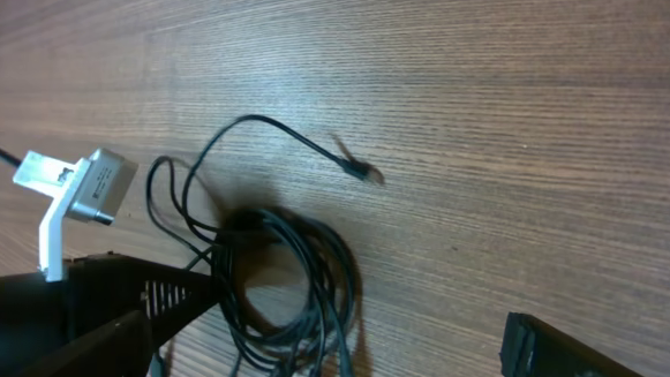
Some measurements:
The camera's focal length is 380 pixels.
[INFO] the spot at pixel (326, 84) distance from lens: 250 millimetres.
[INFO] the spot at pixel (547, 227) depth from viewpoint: 189 millimetres.
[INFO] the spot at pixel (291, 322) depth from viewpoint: 262 millimetres.
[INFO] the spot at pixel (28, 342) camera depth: 178 millimetres.
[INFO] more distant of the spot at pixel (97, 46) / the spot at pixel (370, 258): The spot at pixel (97, 46).
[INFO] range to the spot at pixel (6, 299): 179 millimetres.
